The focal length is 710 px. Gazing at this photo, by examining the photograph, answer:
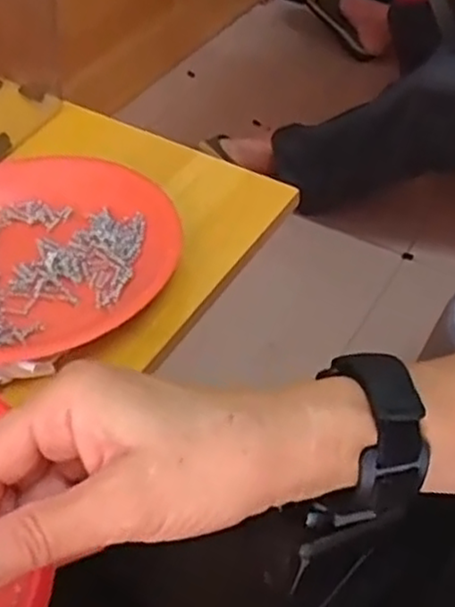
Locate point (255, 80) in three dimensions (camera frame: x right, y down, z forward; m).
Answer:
(0.064, -0.513, 1.608)

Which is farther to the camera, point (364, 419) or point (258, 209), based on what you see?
point (258, 209)

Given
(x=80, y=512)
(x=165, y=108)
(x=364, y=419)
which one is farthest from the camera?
(x=165, y=108)

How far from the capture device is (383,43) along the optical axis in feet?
5.164

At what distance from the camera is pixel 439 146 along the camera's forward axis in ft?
3.344

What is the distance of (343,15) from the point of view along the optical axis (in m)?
1.587

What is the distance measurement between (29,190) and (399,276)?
0.803 meters

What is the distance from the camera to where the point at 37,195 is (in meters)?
0.546

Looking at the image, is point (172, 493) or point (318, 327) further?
point (318, 327)

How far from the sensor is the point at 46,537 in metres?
0.241

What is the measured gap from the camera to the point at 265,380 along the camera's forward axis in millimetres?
1295

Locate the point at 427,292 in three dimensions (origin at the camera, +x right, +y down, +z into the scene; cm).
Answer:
(34.6, -1.9, 120.9)

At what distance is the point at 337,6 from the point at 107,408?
1533mm

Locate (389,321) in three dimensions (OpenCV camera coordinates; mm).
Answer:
(288, 31, 1253)

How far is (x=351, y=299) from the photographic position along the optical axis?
1251 millimetres

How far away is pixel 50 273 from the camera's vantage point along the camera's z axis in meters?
0.492

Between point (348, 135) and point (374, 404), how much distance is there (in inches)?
33.48

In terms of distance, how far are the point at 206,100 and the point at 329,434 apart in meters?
1.486

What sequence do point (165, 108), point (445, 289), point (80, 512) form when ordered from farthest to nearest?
point (165, 108), point (445, 289), point (80, 512)

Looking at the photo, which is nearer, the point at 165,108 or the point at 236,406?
the point at 236,406

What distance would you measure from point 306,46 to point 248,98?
0.597ft

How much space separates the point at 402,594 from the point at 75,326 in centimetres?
25.1

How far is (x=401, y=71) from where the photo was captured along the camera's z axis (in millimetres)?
1614
